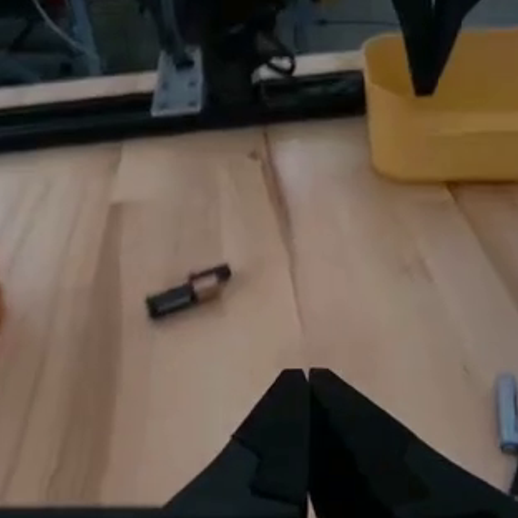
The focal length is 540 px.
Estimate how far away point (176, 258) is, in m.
0.393
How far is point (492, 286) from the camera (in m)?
0.346
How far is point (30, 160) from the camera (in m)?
0.527
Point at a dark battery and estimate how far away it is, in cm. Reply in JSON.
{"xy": [188, 294], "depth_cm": 34.8}
